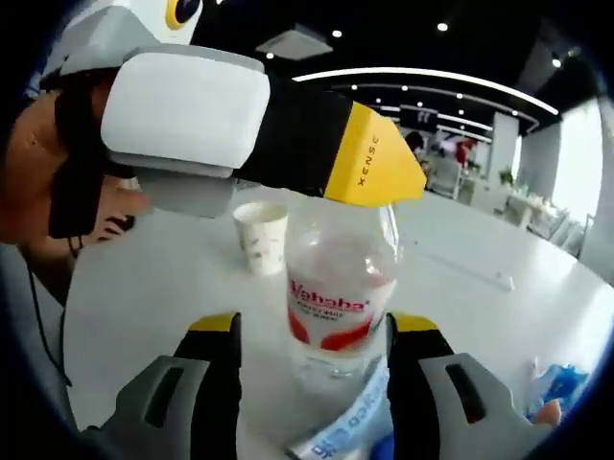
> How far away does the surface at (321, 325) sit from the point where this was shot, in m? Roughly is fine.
0.08 metres
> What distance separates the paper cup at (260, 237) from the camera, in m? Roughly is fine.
0.23 metres
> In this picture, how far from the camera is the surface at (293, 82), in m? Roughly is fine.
0.04 metres
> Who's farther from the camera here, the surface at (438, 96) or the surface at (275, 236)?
the surface at (438, 96)
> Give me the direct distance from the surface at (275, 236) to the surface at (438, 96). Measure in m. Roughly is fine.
5.41 metres
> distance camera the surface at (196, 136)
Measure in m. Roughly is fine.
0.03 metres
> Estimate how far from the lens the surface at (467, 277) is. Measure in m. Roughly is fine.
0.27 metres
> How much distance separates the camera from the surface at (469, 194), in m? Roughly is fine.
2.19 metres
